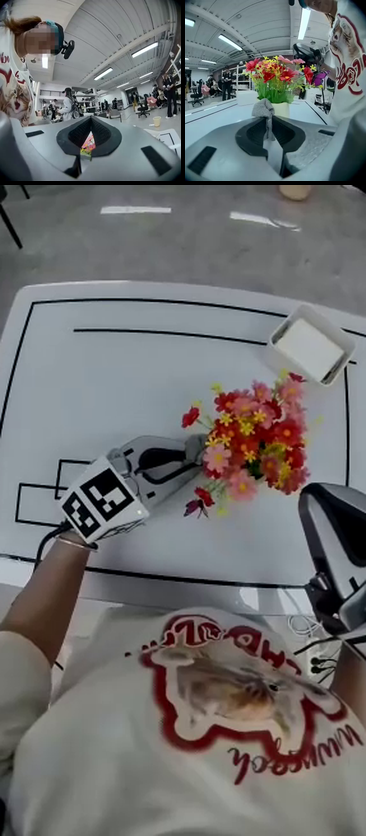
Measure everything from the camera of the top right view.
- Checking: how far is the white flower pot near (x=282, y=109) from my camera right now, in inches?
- Somewhere near 5.3 inches.
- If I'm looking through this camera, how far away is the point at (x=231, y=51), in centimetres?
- 213.7 centimetres or so.
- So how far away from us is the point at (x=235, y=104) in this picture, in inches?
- That's 10.1 inches.
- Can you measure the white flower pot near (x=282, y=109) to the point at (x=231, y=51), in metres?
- About 4.155 metres apart.
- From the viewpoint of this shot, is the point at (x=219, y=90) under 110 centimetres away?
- Nope
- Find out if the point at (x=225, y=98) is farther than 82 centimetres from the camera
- Yep
